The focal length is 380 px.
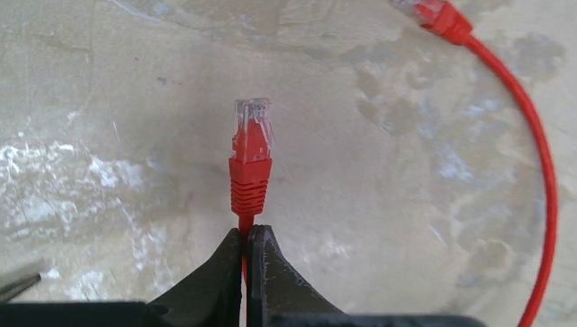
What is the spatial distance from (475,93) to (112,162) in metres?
0.178

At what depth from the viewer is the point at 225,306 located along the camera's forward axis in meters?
0.075

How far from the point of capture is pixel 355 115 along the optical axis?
0.183 metres

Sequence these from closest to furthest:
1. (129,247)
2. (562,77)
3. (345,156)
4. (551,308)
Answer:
(129,247) < (345,156) < (562,77) < (551,308)

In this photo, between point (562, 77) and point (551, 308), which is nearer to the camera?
point (562, 77)

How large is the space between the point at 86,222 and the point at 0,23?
0.263 feet

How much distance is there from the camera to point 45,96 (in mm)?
141

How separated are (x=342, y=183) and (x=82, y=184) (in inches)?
4.55

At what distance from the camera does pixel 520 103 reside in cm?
21.1

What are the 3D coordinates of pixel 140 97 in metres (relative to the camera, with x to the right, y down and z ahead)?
(-0.059, -0.026, 0.152)

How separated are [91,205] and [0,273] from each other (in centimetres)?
4.5

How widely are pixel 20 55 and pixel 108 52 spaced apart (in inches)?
1.21

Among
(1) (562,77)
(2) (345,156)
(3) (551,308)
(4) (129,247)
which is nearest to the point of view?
(4) (129,247)

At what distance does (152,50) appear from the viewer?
15.0 centimetres

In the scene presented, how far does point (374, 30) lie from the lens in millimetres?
177

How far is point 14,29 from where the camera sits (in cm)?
13.4

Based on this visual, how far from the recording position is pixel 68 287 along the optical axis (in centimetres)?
15.7

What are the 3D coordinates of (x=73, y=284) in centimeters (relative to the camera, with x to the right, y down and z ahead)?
(-9.1, 5.1, 15.8)

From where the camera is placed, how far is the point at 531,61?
0.683 feet

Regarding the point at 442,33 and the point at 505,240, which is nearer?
the point at 442,33

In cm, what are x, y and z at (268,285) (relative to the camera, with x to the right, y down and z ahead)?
(-0.5, 2.8, 8.8)

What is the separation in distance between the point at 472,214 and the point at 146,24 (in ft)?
0.628

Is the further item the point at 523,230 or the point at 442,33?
the point at 523,230
